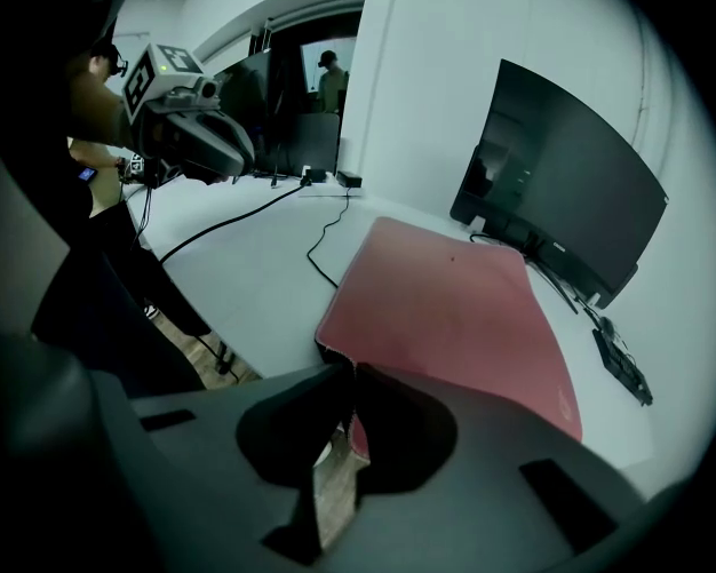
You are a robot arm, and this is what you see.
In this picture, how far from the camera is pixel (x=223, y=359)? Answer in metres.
Its depth is about 0.762 m.

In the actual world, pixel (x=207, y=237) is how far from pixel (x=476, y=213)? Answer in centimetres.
68.8 cm

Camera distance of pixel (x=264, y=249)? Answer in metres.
About 0.257 m.

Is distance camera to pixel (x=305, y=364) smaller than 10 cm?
No.

